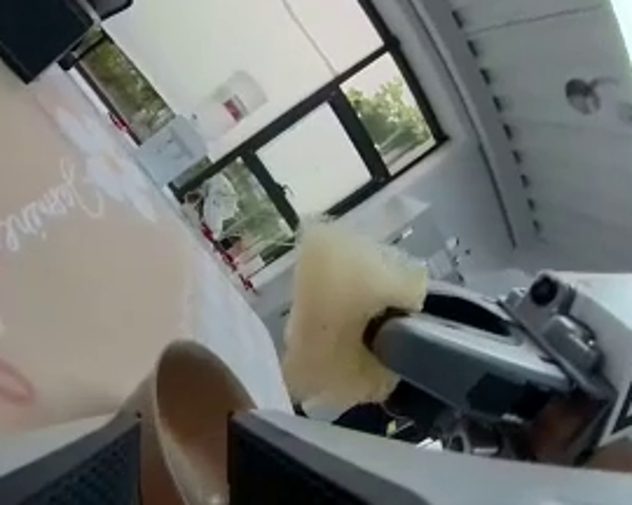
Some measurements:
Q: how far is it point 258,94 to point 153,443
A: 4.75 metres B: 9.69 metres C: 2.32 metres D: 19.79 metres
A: C
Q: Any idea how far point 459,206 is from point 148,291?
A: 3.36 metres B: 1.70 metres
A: A
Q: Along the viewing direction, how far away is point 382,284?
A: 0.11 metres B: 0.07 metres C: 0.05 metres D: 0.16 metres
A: D
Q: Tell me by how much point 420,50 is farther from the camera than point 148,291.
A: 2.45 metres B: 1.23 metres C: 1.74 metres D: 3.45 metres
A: A
